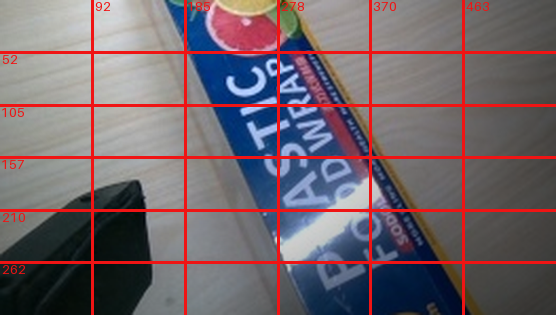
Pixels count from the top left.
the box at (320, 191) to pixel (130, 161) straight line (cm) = 9.8
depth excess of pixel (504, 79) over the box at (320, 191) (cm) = 10.8
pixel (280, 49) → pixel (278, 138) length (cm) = 3.8
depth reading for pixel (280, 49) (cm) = 17.4
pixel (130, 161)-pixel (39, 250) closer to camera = pixel (39, 250)
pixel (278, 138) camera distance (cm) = 15.7
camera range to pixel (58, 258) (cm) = 6.9
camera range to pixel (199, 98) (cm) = 18.0
